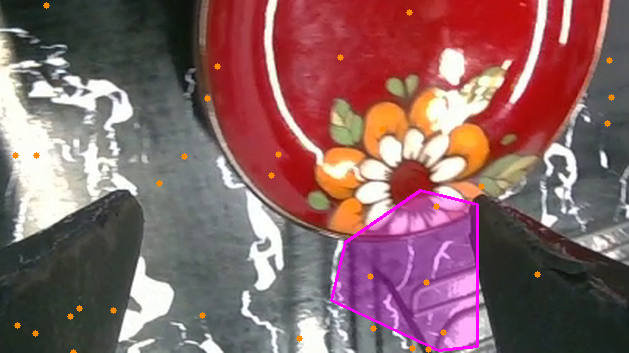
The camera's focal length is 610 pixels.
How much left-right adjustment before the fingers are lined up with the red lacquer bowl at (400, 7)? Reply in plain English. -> 0.031 m to the right, roughly.
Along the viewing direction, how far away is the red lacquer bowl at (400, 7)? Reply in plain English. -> Its depth is about 0.216 m.
